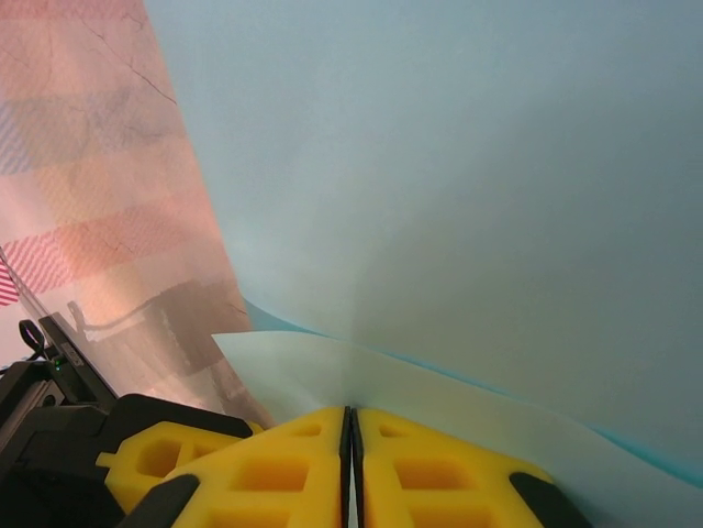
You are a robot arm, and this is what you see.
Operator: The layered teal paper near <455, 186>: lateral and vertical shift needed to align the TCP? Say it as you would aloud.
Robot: one centimetre to the right, six centimetres up
